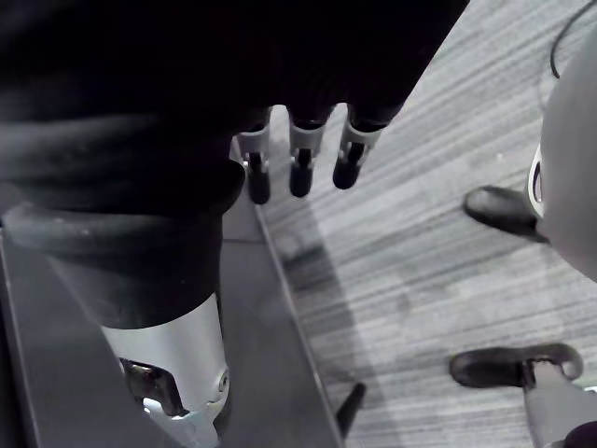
Please report how much more distance separates the camera from point (x=294, y=235) than from point (x=473, y=373). Give it in cm. Leave out the unit. Answer: 19.3
How far apart, point to point, are point (x=372, y=402) and point (x=46, y=360) (cm)? Leave out the unit. Answer: 60.1
Let me know the depth of point (x=56, y=319). Give it in cm. Leave out the unit. Answer: 19.6
